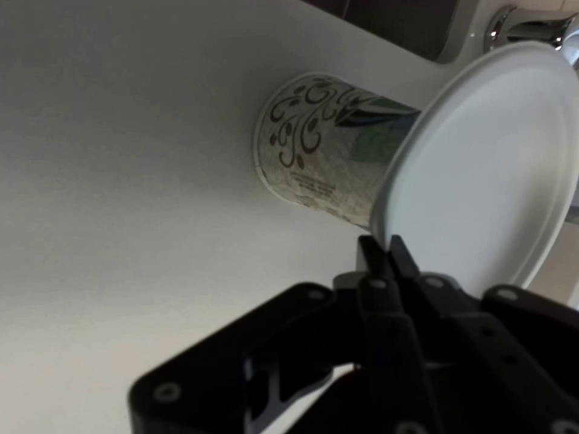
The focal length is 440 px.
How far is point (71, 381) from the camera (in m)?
0.265
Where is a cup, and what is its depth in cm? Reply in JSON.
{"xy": [331, 130], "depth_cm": 21.8}
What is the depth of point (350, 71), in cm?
28.5
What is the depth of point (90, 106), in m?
0.215
